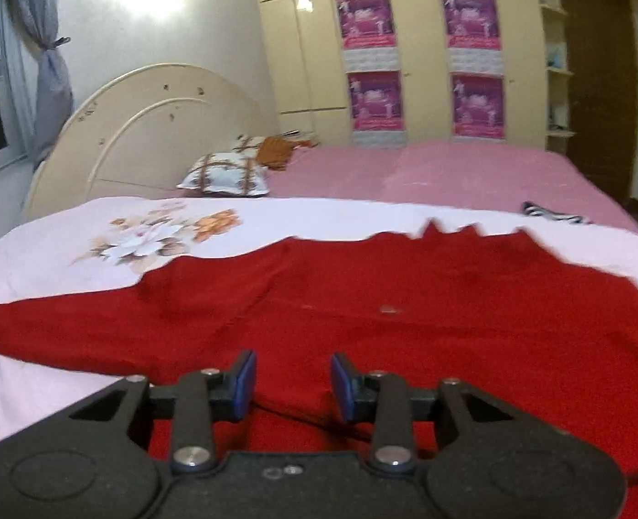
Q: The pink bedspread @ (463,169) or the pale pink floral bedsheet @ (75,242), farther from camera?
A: The pink bedspread
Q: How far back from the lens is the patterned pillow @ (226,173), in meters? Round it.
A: Approx. 1.32 metres
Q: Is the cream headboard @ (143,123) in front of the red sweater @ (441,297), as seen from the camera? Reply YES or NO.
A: NO
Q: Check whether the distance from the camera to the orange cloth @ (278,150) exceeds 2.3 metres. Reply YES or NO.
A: NO
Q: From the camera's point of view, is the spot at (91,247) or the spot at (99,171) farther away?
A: The spot at (99,171)
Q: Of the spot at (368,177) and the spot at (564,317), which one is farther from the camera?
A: The spot at (368,177)
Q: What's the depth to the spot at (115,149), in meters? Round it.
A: Approx. 1.16 metres
